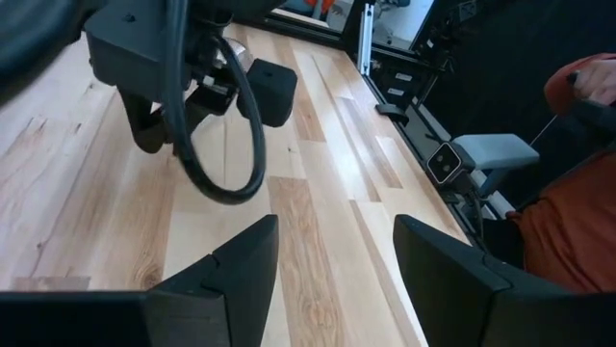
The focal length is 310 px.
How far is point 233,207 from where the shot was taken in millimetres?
285

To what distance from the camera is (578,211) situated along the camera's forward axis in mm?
505

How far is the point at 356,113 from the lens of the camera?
19.89 inches

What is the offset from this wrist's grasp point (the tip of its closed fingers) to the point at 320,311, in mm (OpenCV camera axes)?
(-2, 84, 128)

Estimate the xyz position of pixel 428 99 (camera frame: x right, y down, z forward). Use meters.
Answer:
(1.090, -0.702, 2.851)

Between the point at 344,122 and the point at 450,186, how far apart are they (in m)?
0.174

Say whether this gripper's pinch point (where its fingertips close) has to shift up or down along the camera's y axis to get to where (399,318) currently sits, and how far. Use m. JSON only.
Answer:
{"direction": "down", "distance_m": 0.098}

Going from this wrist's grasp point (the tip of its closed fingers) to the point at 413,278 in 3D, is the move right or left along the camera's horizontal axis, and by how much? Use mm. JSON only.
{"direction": "right", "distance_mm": 20}

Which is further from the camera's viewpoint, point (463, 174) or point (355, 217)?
point (463, 174)

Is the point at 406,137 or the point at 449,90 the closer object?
the point at 406,137

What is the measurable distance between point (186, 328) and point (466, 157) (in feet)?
1.327

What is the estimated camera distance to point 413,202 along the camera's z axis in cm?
37.7

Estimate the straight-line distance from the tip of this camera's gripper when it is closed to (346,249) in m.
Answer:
0.191

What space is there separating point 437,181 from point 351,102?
0.202 metres

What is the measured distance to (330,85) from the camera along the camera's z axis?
0.554m

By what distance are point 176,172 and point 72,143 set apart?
9.4 centimetres

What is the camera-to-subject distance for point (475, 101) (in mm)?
2316

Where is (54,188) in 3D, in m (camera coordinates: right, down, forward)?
(-0.200, 0.009, 0.242)

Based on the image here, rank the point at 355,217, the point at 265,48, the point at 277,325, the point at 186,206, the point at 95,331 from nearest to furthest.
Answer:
the point at 95,331, the point at 277,325, the point at 186,206, the point at 355,217, the point at 265,48

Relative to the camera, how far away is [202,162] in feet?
1.030

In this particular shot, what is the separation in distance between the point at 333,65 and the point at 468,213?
15.59 inches

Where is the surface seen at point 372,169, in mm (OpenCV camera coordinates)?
(80, -9, 402)

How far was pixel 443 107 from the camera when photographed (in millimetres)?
2658

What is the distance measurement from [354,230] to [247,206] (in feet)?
0.354

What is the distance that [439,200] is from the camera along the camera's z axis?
397mm

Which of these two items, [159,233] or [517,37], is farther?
[517,37]

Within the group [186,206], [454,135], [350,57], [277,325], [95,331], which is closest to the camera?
[95,331]
